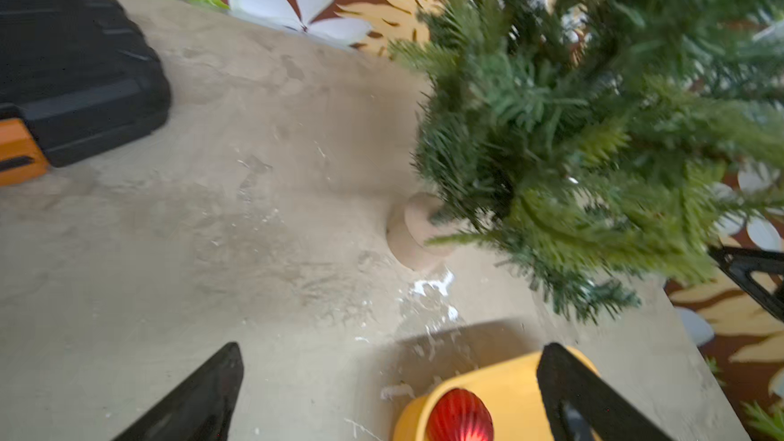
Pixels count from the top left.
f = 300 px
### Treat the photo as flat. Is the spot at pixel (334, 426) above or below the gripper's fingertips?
Below

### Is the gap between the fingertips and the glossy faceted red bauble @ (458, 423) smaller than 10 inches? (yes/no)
Yes

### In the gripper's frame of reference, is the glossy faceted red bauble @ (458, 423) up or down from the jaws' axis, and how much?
Down 7.3 inches

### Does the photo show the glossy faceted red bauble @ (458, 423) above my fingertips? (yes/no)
No

